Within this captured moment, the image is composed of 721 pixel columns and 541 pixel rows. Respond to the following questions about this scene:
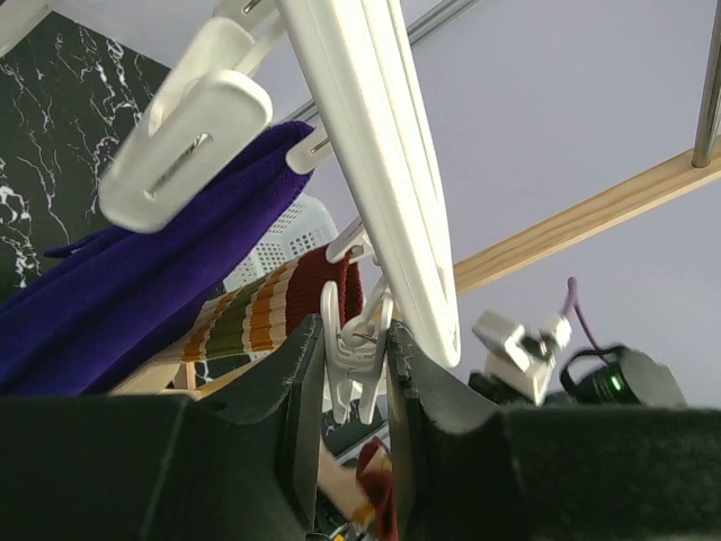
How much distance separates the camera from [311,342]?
11.7cm

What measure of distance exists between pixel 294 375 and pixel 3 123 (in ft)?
1.914

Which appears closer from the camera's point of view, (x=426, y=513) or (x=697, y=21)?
(x=426, y=513)

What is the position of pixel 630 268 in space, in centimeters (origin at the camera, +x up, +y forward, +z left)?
(1.0, 74.8, -46.0)

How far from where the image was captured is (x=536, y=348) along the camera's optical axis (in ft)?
1.051

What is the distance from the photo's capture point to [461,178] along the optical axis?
891 mm

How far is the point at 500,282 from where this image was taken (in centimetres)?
83.8

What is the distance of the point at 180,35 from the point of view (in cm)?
73.6

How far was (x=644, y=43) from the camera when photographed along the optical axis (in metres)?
0.767

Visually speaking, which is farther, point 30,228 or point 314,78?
point 30,228

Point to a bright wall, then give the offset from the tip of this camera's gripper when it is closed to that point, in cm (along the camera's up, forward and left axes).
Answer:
(564, 102), offset (34.2, 66.5, -38.1)

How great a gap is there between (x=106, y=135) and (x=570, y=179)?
76.7cm

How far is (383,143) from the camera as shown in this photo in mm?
108

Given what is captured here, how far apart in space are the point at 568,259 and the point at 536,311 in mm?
109

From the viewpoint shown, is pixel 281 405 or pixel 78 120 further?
pixel 78 120

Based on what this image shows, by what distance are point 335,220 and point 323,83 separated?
0.925m

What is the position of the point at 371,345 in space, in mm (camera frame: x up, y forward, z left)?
(-22, 138, -3)

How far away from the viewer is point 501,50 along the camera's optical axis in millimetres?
862
